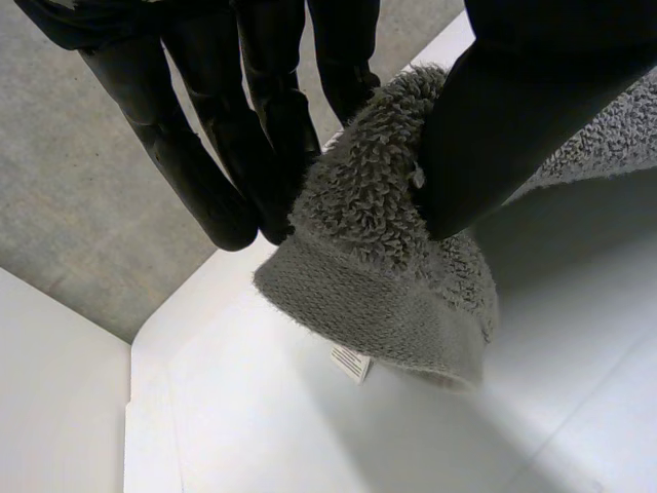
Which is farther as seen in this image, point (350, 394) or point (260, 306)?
point (260, 306)

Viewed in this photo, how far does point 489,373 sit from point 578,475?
67 millimetres

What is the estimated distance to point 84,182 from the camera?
559 mm

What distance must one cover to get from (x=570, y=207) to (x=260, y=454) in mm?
297

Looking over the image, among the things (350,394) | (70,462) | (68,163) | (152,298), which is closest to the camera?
(350,394)

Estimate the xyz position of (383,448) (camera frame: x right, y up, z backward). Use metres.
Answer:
(0.034, -0.127, -0.256)

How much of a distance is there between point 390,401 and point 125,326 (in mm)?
525

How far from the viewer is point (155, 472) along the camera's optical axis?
1.250 feet

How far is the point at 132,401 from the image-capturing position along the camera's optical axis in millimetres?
499

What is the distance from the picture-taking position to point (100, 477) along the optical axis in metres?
0.388

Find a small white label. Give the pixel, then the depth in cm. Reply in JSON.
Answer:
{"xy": [351, 362], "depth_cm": 31.8}

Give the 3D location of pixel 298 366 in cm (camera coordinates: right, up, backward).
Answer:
(-2.7, -10.2, -35.4)

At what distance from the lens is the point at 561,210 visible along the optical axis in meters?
0.287

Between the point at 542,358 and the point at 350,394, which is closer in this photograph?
the point at 542,358

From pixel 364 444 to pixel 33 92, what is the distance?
1.858 feet

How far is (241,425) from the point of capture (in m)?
0.350

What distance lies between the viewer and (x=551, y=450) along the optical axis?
0.656 ft

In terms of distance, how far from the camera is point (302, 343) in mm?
370
